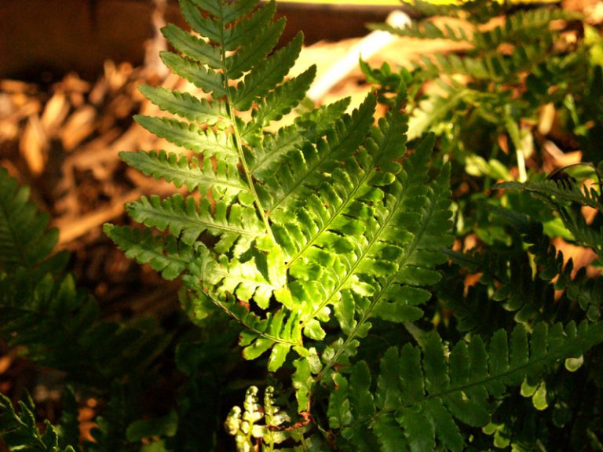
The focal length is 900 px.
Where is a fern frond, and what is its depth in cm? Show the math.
Position in the image: (407, 260)
Opposite edges: (326, 373), (447, 167)
Size in the image = sqrt((447 - 326)^2 + (373 - 167)^2) = 239 px
Physical size: about 13.0 cm
Depth = focal length * physical size / size in the image = 900 * 13.0 / 239 = 49.0 cm
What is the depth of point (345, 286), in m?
0.494
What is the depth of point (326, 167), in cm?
49.9
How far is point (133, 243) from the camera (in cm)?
49.3
